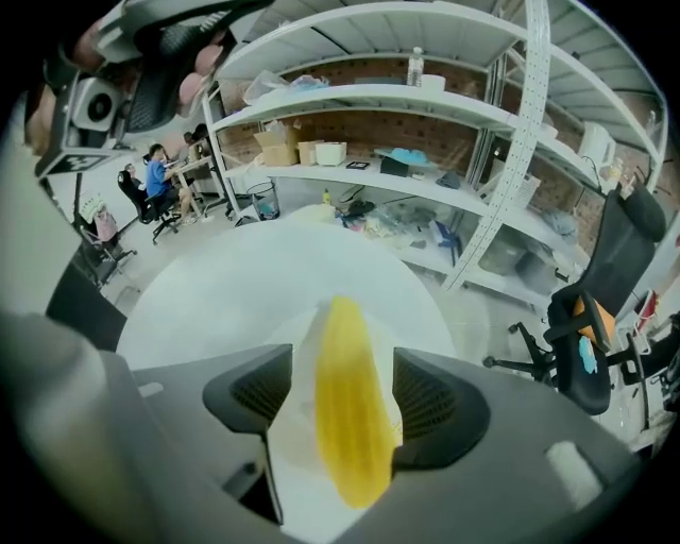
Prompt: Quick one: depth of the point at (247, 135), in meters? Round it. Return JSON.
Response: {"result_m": 1.4}

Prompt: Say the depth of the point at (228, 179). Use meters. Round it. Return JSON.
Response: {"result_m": 1.2}

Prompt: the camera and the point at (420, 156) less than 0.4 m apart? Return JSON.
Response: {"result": false}

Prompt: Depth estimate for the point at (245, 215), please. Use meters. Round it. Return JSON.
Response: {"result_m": 1.4}

